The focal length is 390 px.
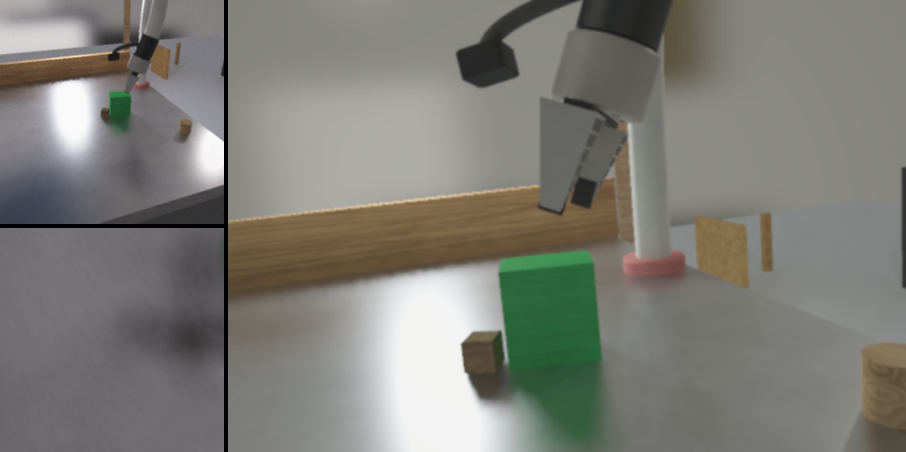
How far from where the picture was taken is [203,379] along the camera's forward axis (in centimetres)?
24.9

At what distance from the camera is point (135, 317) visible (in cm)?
25.2

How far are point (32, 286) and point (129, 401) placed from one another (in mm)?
98

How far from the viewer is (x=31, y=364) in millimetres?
272

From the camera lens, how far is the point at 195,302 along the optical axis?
24.2cm

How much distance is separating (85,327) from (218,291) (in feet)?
0.290

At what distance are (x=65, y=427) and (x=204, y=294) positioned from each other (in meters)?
0.130

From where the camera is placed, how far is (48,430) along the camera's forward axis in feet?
0.914

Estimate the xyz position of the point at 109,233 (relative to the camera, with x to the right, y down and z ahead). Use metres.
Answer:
(-0.001, -0.066, 0.246)

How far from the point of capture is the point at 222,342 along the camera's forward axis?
243 mm

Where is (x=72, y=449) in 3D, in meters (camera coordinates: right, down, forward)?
(-0.027, 0.076, 0.277)

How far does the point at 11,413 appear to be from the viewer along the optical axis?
28.2 centimetres

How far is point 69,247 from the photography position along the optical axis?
0.829ft

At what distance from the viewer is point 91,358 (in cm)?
26.3

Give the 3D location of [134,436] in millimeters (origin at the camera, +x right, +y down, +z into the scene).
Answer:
(15, 66, 266)
